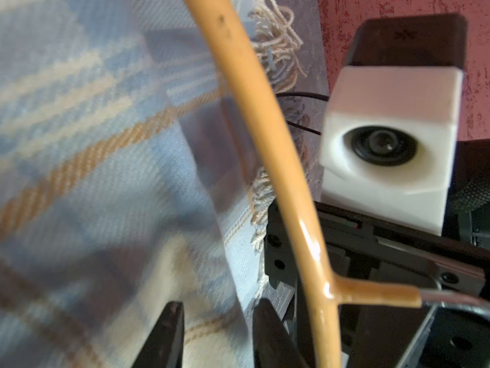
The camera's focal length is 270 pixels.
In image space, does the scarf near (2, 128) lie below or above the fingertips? above
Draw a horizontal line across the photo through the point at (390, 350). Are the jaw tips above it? yes
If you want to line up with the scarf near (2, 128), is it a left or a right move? left
